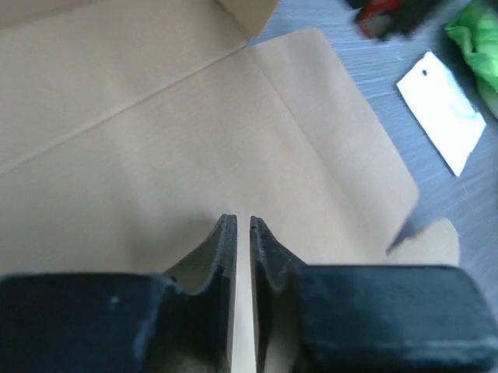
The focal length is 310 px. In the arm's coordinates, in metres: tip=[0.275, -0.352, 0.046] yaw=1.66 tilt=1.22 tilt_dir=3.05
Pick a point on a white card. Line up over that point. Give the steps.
White card: pixel (454, 124)
Going straight down, the gripper lands at: (220, 233)
Offset right in the image ≈ 0.243 m
Offset up in the image ≈ 0.123 m
Image right, in the arm's axes = (cos(yaw), sin(yaw)) = (cos(1.66), sin(1.66)) = (-0.089, 0.996)
Image up, in the arm's axes = (-sin(yaw), cos(yaw)) = (-0.996, -0.089)
Move = offset right × image right + offset up × image up = 0.243 × (-0.089, 0.996) + 0.123 × (-0.996, -0.089) = (-0.144, 0.231) m
Target = tip + move = (0.275, -0.352) + (-0.144, 0.231) = (0.131, -0.121) m
Length of the move = √((-0.144)² + 0.231²) = 0.272 m
Lined up before moving (within 0.02 m)? 0.272 ≥ 0.02, so no
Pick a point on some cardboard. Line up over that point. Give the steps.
Cardboard: pixel (148, 127)
Going straight down, the gripper lands at: (220, 233)
Offset right in the image ≈ -0.046 m
Offset up in the image ≈ 0.055 m
Image right, in the arm's axes = (cos(yaw), sin(yaw)) = (cos(1.66), sin(1.66)) = (-0.089, 0.996)
Image up, in the arm's axes = (-sin(yaw), cos(yaw)) = (-0.996, -0.089)
Move = offset right × image right + offset up × image up = -0.046 × (-0.089, 0.996) + 0.055 × (-0.996, -0.089) = (-0.051, -0.051) m
Target = tip + move = (0.275, -0.352) + (-0.051, -0.051) = (0.224, -0.403) m
Length of the move = √((-0.051)² + (-0.051)²) = 0.072 m
Lined up before moving (within 0.02 m)? 0.072 ≥ 0.02, so no
